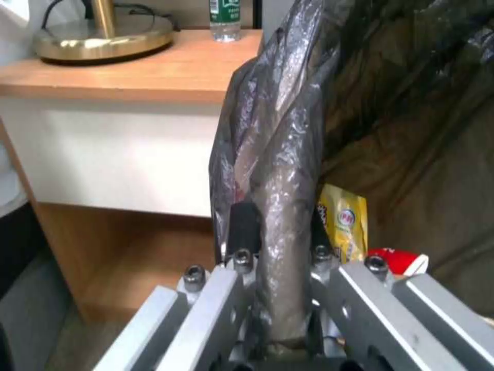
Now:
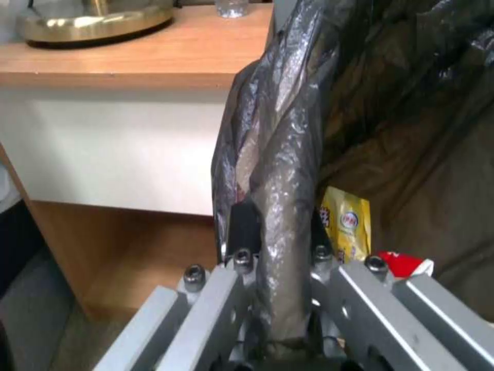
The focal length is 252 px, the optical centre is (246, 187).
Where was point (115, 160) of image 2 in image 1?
[118, 165]
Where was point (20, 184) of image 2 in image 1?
[28, 186]
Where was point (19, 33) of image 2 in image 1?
[35, 51]
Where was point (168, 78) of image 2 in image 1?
[168, 93]
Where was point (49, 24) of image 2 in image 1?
[63, 44]
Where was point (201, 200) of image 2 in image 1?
[198, 202]
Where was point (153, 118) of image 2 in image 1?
[154, 128]
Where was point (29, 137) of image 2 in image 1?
[41, 143]
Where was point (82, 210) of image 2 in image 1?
[82, 214]
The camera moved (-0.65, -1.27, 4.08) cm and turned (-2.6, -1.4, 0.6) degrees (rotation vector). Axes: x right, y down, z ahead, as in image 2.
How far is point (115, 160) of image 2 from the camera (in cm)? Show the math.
In image 1: (118, 165)
Lens distortion: small, but non-square pixels can throw off triangulation
Depth ≈ 32.4 cm
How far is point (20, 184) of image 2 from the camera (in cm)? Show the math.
In image 1: (28, 186)
Lens distortion: small
Without the rotation = (28, 186) rotated by (2.6, 1.4, -0.6) degrees = (38, 177)
Shift in x = 38 - 20 = 18 px
Pixels from centre = 38 - 246 = -208 px
Depth = (focal length × move right - pixels from centre × move ahead) / shift = (252 × (-0.65) - (-208) × 4.08) / 18 = (-163.8 - (-848.64)) / 18 = 684.84 / 18 = 38.0 cm
